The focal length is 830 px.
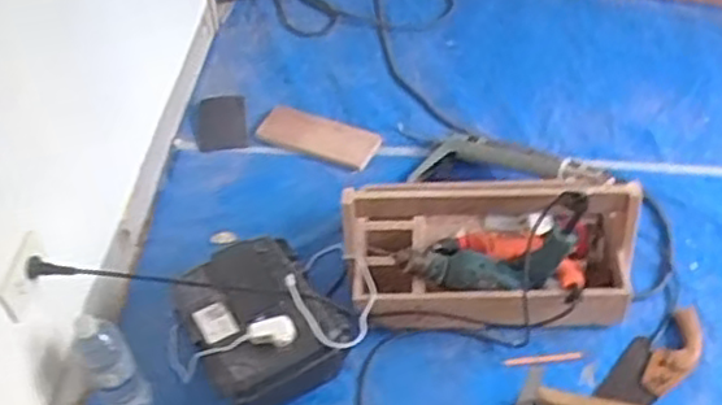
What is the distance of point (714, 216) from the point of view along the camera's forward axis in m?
1.573

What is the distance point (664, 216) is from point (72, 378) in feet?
3.631

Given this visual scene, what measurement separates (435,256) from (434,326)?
0.411ft

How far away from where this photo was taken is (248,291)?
136.6 cm

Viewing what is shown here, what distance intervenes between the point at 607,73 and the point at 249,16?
84.4cm

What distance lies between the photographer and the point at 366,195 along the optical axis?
4.732ft

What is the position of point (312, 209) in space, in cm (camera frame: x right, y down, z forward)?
(-9.6, 1.4, 165.0)

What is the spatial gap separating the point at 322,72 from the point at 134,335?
31.10 inches

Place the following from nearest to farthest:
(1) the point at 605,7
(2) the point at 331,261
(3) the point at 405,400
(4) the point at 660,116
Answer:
1. (3) the point at 405,400
2. (2) the point at 331,261
3. (4) the point at 660,116
4. (1) the point at 605,7

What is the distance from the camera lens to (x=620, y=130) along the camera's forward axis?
5.760 feet

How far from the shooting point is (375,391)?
1382mm

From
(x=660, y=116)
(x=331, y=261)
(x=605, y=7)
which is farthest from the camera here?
(x=605, y=7)

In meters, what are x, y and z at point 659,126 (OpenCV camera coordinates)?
(0.635, -0.162, 1.763)

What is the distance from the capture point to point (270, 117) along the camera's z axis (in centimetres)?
182.7

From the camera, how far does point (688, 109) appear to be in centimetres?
178.4

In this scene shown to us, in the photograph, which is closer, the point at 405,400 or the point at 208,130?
the point at 405,400

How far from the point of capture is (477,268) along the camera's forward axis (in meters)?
1.402

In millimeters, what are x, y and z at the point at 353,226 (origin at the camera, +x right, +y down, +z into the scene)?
(-13, 42, 1464)

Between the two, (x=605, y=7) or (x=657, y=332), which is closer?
(x=657, y=332)

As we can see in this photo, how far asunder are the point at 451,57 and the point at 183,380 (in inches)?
37.28

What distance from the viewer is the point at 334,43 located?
1981mm

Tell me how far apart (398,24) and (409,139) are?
38.2 cm
